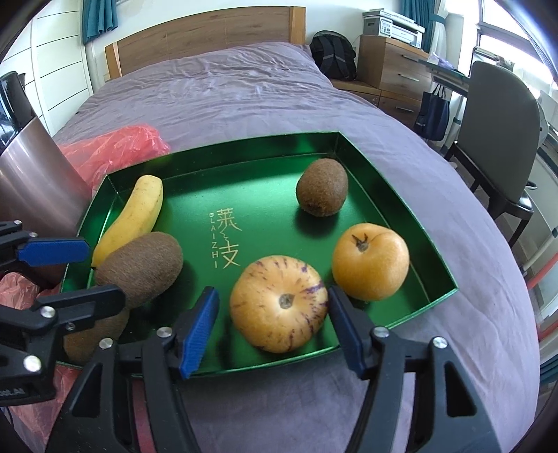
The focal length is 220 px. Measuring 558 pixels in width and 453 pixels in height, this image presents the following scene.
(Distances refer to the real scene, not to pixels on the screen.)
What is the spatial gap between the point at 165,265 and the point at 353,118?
397 millimetres

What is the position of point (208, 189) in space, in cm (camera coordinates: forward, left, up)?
(21.4, 6.7, 4.7)

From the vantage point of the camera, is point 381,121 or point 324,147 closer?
point 324,147

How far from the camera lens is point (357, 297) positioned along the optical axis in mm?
123

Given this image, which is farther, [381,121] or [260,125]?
[381,121]

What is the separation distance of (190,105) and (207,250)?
43.6cm

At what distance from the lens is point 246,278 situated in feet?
0.357

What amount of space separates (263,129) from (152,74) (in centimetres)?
122.6

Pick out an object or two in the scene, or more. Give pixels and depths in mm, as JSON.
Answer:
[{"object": "striped pepino melon", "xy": [279, 303], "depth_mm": 100}, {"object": "persimmon", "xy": [370, 267], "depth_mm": 113}]

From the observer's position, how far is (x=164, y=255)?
13.0cm

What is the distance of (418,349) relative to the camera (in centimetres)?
6.2

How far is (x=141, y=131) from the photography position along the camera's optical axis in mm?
221

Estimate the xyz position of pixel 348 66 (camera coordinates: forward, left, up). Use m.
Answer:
(1.093, -0.531, 1.173)

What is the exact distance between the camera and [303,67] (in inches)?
34.72

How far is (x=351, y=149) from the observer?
219mm

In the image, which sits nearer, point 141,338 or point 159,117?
point 141,338

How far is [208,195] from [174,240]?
0.255ft

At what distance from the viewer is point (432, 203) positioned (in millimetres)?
190
